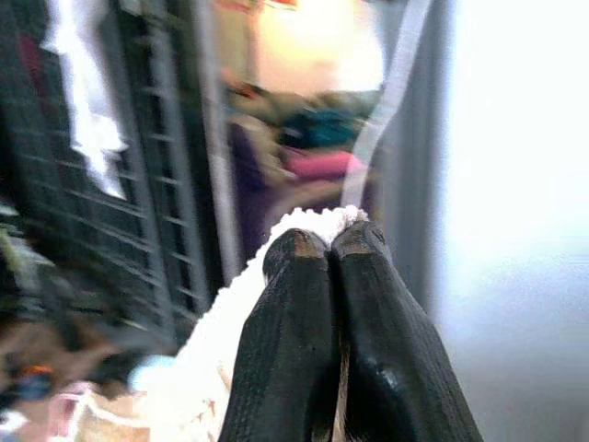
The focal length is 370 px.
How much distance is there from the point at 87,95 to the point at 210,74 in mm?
430

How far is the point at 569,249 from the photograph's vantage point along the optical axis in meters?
0.531

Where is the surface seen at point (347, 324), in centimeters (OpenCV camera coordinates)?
(0.9, 1.8, 6.4)

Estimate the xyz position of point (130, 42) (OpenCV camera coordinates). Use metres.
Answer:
(-0.443, -0.475, 1.001)

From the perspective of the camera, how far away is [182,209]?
1098mm

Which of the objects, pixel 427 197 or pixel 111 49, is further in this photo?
pixel 111 49

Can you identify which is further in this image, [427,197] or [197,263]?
[197,263]

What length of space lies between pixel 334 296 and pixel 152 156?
1.147 m

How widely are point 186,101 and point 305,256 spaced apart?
104.8 centimetres

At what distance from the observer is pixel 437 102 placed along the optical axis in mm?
582

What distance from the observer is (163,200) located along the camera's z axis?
1.160m

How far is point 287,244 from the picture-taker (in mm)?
82

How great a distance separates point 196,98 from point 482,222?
2.622ft

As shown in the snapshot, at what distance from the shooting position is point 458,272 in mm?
646

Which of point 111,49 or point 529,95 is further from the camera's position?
point 111,49

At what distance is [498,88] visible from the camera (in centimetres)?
53.2

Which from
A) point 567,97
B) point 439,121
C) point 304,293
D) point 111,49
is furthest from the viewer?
point 111,49

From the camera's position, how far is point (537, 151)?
523mm

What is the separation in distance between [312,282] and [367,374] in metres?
0.018

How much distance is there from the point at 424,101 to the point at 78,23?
1005 mm

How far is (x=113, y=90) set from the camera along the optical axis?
3.566ft

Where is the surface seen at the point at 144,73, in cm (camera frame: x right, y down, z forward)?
(-41.5, -40.2, 102.5)

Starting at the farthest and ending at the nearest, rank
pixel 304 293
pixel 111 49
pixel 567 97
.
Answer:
1. pixel 111 49
2. pixel 567 97
3. pixel 304 293
